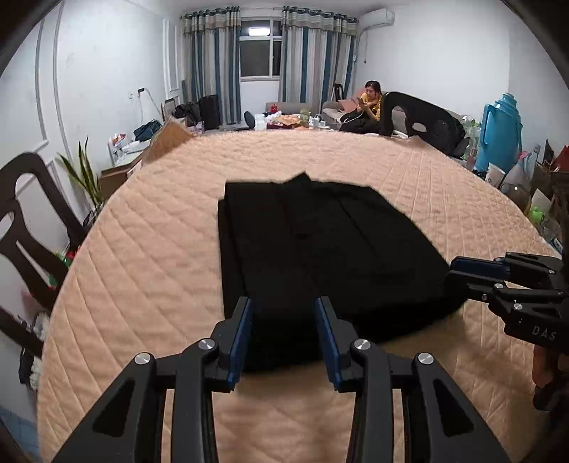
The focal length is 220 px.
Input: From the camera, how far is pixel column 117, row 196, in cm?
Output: 27.2 centimeters.
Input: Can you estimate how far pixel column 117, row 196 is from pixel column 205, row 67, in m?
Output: 3.905 meters.
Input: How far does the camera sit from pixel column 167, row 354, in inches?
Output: 4.9 inches.
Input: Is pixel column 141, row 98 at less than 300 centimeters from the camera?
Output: Yes.
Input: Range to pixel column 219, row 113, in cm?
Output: 316.6 centimeters.
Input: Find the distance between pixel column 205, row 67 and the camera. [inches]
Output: 103.8 inches.
